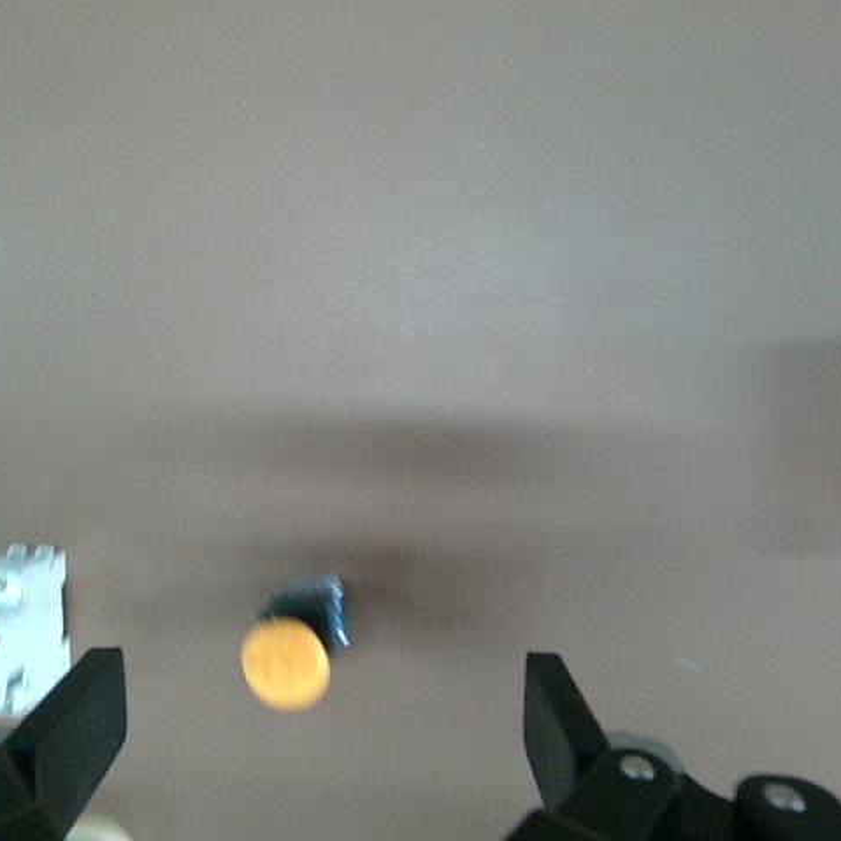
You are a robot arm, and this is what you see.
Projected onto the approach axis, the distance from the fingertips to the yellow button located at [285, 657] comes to 5.3 in.
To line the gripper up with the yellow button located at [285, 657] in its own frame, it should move 1.1 in to the left and 2.4 in down.
